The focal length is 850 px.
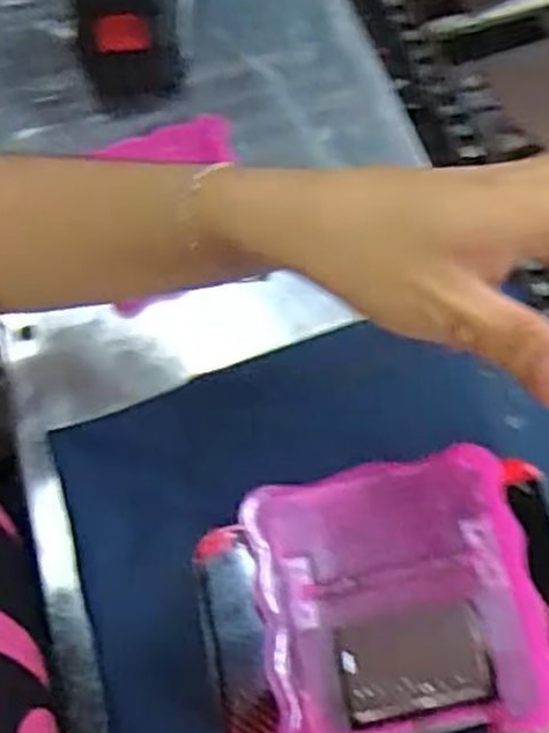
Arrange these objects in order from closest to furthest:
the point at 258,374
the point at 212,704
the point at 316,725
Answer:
the point at 316,725
the point at 212,704
the point at 258,374

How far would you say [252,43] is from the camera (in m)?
0.608

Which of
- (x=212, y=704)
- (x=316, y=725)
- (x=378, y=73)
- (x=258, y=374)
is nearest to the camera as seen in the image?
(x=316, y=725)

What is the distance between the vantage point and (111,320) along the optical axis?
0.543 m

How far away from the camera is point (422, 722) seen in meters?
0.327

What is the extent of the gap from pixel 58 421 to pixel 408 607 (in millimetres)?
250

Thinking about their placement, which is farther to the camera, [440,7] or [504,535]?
[440,7]

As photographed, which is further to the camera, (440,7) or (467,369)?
(440,7)

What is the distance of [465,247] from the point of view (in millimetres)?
260

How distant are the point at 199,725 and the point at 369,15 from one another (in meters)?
0.497

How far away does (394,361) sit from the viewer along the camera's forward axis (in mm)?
492

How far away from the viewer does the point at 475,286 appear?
25.5cm

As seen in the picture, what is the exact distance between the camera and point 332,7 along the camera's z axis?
24.94 inches

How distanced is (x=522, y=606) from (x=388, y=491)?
0.215ft

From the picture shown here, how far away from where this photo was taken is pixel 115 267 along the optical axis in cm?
35.4

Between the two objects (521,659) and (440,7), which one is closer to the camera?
(521,659)

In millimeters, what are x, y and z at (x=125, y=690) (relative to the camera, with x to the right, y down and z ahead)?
(-77, 165, 461)

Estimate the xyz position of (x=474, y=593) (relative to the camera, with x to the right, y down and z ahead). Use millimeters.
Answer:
(77, 86, 336)

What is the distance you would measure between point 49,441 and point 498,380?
259mm

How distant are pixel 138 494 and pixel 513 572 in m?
0.226

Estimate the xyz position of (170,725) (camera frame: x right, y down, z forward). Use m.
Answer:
(-0.052, 0.180, 0.454)

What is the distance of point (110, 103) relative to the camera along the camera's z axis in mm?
613

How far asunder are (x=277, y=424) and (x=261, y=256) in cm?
21.4
